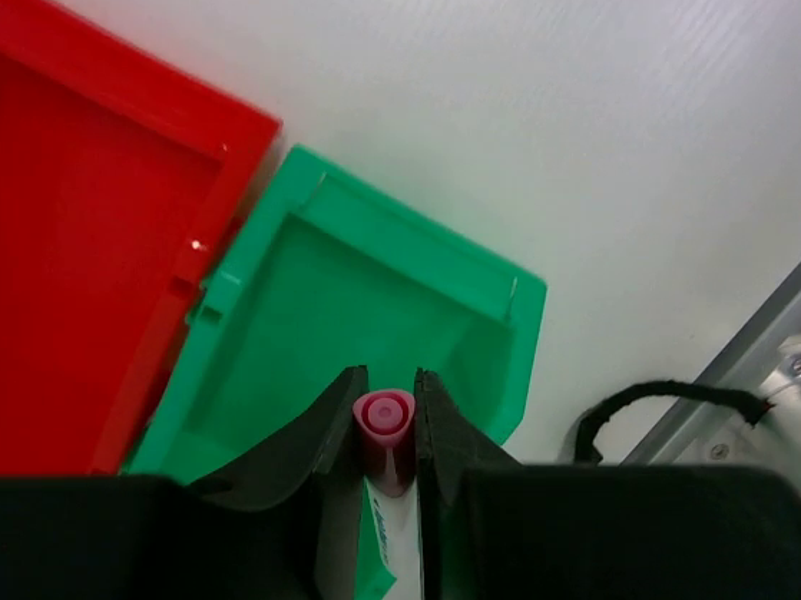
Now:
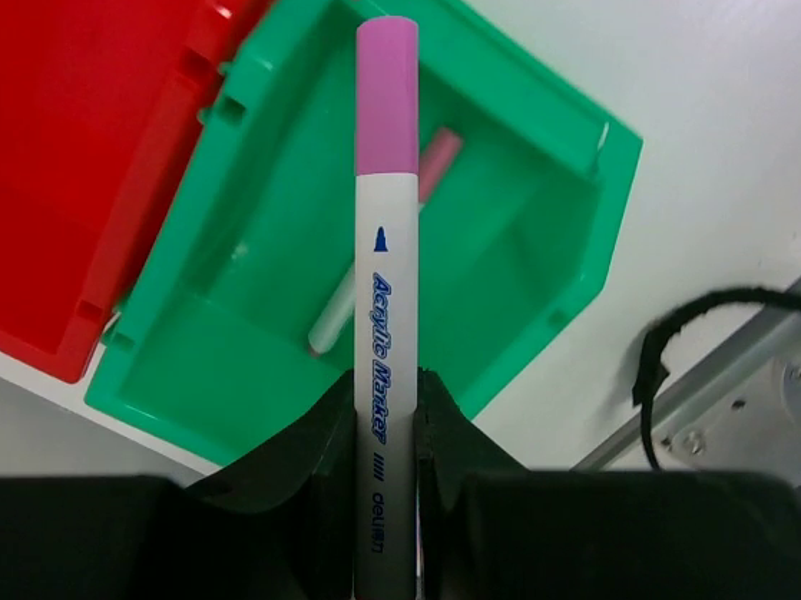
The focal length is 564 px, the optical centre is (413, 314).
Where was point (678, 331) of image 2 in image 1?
[607, 420]
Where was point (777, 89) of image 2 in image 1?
[653, 227]
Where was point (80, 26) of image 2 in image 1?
[81, 228]
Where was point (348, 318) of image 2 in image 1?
hidden
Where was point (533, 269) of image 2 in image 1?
[470, 399]
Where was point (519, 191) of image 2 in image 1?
[457, 323]
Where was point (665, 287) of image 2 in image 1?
[593, 387]
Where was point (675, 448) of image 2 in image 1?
hidden
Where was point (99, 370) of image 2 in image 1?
hidden
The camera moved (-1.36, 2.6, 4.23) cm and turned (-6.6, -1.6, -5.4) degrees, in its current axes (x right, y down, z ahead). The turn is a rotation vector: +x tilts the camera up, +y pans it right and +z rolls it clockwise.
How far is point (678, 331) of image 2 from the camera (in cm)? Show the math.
Match in image 1: (607, 420)
Lens distortion: small
Corrected for the turn = (607, 420) rotated by (6.6, 1.6, 5.4) degrees = (614, 373)
Shift in x = 614 - 678 = -64 px
Pixels from centre = 614 - 413 = 201 px
Depth = (focal length · move right - pixels from centre · move ahead) / shift = (564 · (-1.36) - 201 · 4.23) / (-64) = (-767.04 - 850.23) / (-64) = -1617.27 / (-64) = 25.3 cm
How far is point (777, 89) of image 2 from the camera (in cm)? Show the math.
Match in image 1: (653, 227)
Lens distortion: small
Corrected for the turn = (653, 227) rotated by (6.6, 1.6, 5.4) degrees = (688, 182)
Shift in y = 182 - 89 = 93 px
Pixels from centre = 182 - 314 = -132 px
Depth = (focal length · move down - pixels from centre · move ahead) / shift = (564 · 2.6 - (-132) · 4.23) / 93 = (1466.4 - (-558.36)) / 93 = 2024.76 / 93 = 21.8 cm
